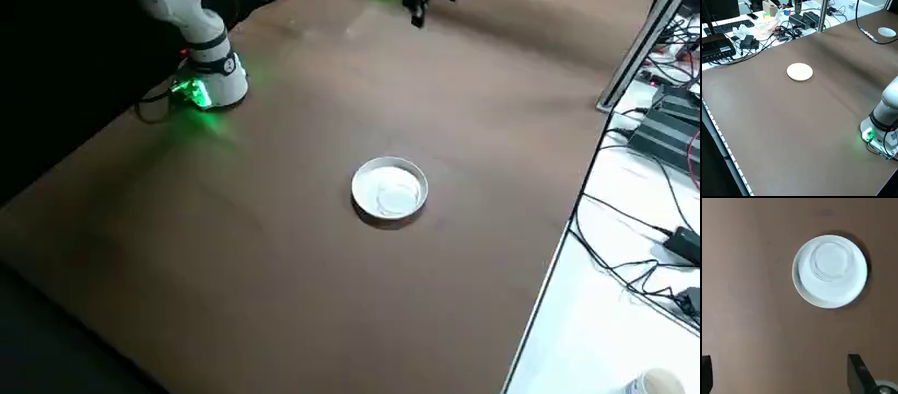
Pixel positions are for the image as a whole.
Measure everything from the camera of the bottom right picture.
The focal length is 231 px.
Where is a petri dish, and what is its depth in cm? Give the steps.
Pixel: (829, 261)
Edges: (791, 271), (868, 271)
Size in pixels = 868 - 791 = 77 px
Real size ≈ 19.0 cm
Depth = focal length × real size / size in pixels = 231 × 19.0 / 77 = 57.0 cm
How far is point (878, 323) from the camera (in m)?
0.61
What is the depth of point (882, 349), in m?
0.62
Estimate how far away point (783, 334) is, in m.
0.63
